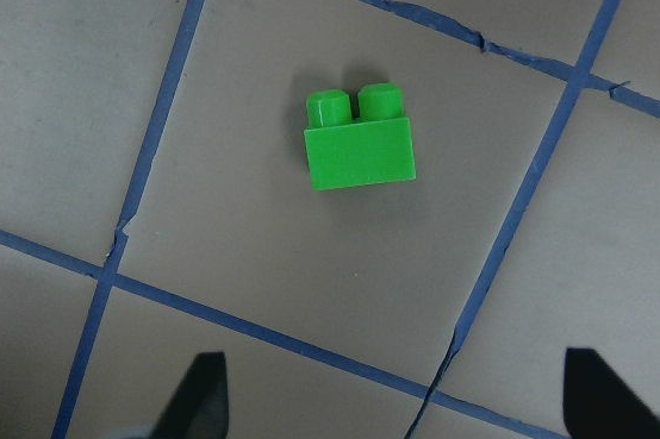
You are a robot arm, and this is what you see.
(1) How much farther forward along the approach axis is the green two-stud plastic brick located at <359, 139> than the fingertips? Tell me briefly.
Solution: Close to 0.168 metres.
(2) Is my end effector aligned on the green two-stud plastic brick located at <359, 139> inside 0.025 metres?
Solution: nope
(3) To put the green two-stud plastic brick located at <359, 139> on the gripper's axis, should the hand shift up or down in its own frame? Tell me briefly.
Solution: You'd move up.
